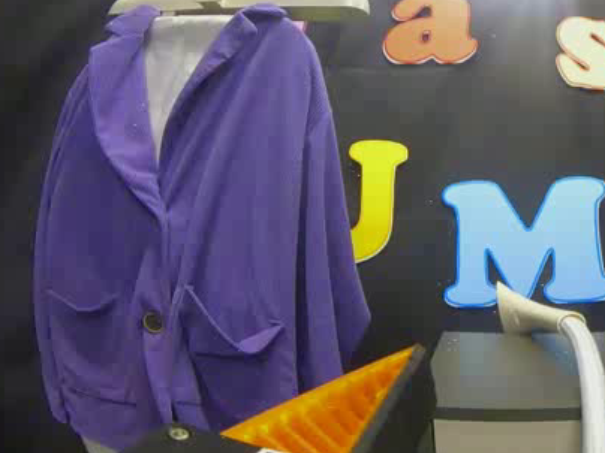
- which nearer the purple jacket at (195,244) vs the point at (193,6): purple jacket at (195,244)
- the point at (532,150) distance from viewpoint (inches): 37.7
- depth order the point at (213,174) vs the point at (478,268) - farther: point at (478,268)
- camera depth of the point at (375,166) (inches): 41.3
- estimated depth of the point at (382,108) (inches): 42.3
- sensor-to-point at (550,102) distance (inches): 37.9
